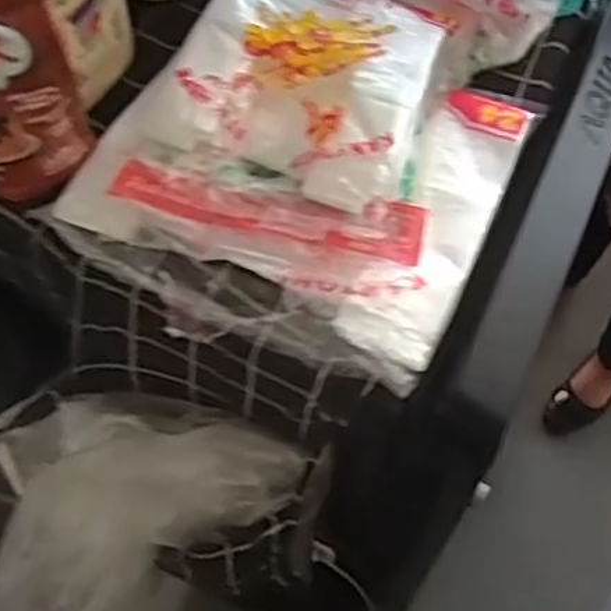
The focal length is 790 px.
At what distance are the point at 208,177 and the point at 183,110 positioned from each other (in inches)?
1.74

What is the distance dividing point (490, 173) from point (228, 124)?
17.0cm

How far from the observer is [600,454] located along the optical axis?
155.3cm

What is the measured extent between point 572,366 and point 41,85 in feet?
4.50

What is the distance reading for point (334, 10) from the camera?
52.3cm

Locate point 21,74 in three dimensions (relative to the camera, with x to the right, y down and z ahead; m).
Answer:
(-0.151, -0.124, 0.421)

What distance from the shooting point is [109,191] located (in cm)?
47.1

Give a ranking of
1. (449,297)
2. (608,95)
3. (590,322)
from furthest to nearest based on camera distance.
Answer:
(590,322), (608,95), (449,297)

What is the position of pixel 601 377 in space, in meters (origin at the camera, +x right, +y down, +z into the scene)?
(0.582, 0.136, 1.551)

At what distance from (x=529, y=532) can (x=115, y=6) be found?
4.300 feet

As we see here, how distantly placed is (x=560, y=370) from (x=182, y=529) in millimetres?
1225

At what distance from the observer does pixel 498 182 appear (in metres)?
0.49

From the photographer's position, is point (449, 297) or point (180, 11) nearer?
point (449, 297)

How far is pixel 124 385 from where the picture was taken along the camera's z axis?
564mm

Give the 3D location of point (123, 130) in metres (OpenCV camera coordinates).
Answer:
(-0.115, -0.112, 0.500)

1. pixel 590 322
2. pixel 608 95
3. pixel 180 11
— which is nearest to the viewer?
pixel 608 95

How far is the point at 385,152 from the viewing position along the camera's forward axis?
0.47 m

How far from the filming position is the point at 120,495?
501 mm

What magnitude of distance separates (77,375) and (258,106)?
21.6 cm

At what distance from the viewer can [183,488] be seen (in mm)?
513

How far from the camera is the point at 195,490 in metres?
0.52

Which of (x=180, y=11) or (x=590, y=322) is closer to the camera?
(x=180, y=11)
